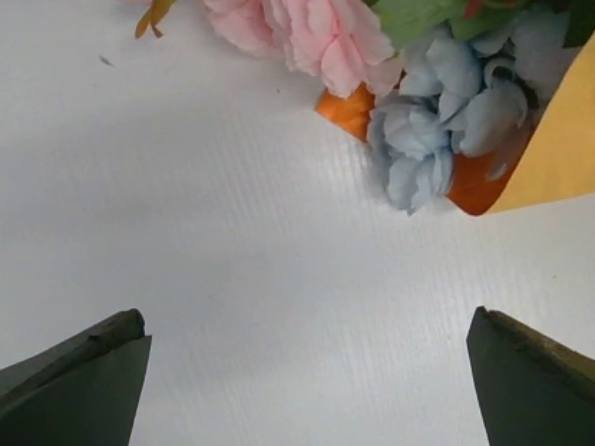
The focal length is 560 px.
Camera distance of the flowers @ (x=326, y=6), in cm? 22.3
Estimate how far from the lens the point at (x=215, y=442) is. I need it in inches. 12.5
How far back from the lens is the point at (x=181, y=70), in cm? 29.6
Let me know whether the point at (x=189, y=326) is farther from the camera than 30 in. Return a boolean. False
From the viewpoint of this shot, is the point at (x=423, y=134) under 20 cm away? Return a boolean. False
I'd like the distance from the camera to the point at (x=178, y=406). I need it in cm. 31.5
